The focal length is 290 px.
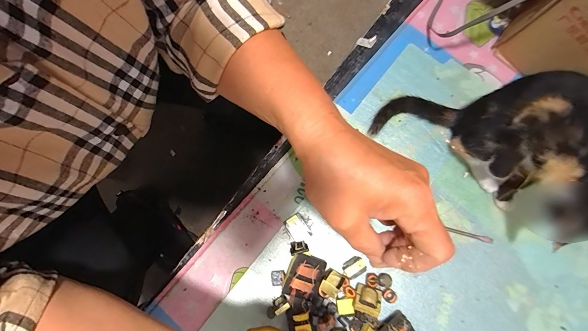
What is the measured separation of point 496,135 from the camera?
1.230 ft

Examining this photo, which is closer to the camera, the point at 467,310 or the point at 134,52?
the point at 134,52

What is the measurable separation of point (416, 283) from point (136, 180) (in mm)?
671

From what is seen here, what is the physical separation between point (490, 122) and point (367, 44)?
246 mm

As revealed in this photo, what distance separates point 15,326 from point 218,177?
21.81 inches

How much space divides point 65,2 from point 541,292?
25.20 inches

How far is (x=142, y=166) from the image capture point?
2.412ft

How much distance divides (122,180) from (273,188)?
0.473 m

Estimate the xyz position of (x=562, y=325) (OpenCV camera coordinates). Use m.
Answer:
(0.392, 0.234, 0.421)

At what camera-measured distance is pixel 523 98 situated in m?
0.346

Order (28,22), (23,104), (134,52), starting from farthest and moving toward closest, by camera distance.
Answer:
1. (134,52)
2. (23,104)
3. (28,22)

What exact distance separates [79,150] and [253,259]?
266 mm

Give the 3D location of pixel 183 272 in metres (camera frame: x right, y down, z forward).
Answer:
(-0.163, 0.158, 0.425)

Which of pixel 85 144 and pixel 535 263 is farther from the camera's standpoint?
pixel 535 263

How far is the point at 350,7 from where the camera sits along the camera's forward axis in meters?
0.869

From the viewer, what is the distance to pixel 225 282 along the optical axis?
423 millimetres

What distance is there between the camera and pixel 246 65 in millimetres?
228

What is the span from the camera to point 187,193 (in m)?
0.742

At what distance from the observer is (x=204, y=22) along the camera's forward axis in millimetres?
234

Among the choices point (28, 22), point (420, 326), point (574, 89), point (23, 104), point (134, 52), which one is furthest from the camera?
point (420, 326)

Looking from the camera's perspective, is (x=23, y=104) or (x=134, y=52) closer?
(x=23, y=104)

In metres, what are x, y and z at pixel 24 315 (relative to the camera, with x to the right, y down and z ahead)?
(-0.206, 0.114, 0.220)

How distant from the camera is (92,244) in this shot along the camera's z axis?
1.112 feet
